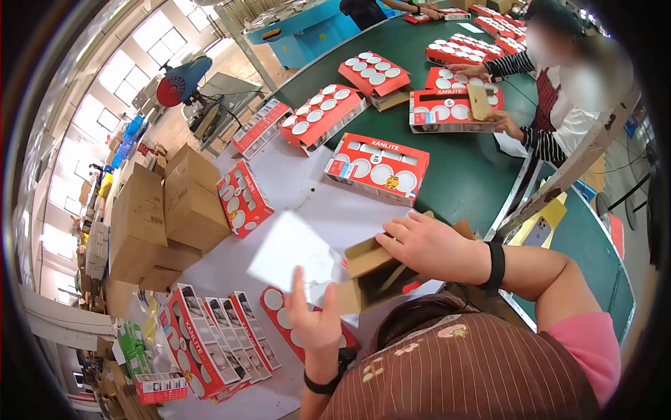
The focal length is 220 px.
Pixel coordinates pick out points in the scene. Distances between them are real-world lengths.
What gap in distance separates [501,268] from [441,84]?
926 millimetres

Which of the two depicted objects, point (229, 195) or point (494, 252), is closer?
point (494, 252)

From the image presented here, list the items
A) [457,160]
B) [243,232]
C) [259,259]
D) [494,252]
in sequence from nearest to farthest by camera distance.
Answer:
[494,252], [259,259], [457,160], [243,232]

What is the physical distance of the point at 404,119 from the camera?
80.7 cm

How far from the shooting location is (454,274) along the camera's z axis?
250 millimetres

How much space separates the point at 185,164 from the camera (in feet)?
2.396

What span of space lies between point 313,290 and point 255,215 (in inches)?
21.17

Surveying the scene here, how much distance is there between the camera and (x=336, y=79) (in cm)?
98.9

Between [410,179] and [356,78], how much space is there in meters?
0.597

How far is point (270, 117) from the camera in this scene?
0.932 m

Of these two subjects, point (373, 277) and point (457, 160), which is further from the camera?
point (457, 160)

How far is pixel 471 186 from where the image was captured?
0.624 m

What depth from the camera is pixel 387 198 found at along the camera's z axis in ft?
2.207

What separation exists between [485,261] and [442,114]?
0.634 meters

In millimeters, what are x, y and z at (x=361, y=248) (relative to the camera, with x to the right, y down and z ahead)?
(43, 57, 372)

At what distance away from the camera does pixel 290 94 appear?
3.506 feet

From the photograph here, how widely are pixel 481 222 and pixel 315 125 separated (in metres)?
0.687

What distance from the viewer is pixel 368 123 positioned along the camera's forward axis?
85.8cm

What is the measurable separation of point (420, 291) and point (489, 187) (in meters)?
0.424

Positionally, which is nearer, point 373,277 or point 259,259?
point 259,259

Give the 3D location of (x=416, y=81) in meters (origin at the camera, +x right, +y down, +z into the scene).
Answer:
(0.468, -0.793, 1.021)

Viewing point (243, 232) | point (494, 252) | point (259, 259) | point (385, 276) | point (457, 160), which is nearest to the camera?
point (494, 252)

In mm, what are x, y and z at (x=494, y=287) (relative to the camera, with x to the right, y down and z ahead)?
(212, 94, 219)
